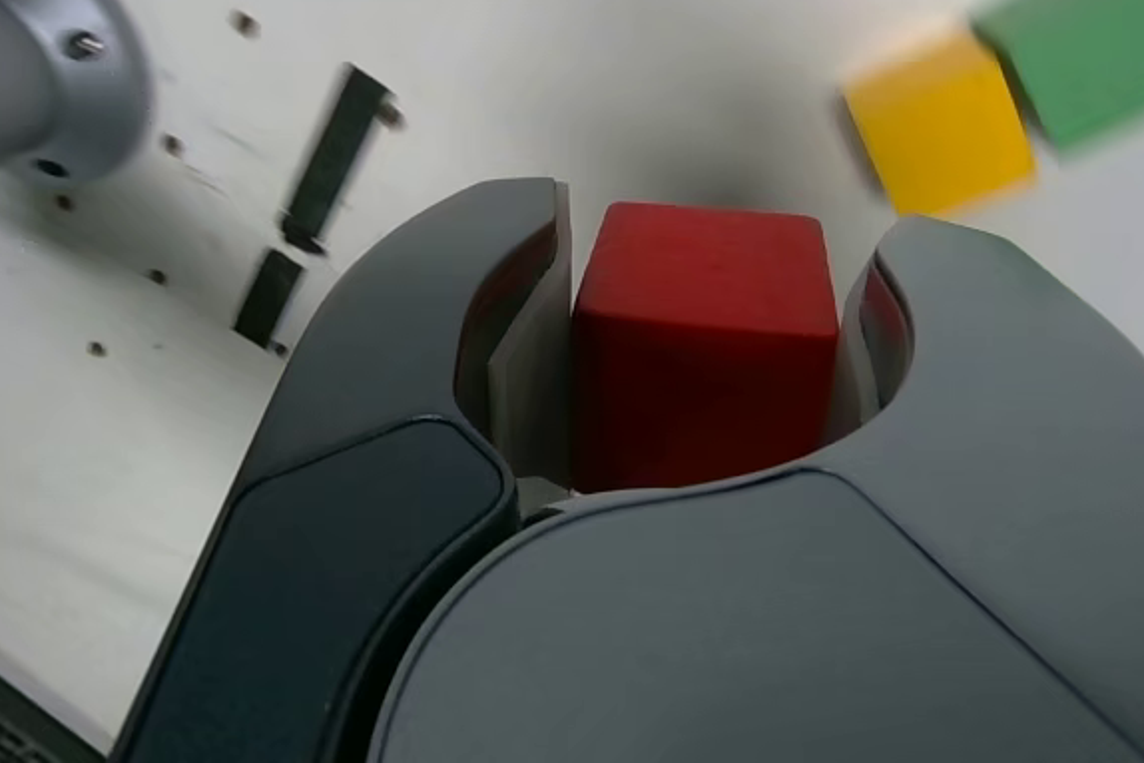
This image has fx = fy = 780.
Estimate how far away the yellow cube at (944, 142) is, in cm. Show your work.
Physical size ≈ 5.1 cm
Edge pixels: (909, 52), (969, 204)
Apparent size = √((969 - 909)² + (204 - 52)²) = 163 px
Distance = focal length × physical size / apparent size = 780 × 5.1 / 163 = 24.4 cm
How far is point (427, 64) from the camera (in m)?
0.283
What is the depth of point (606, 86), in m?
0.273
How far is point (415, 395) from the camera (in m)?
0.079
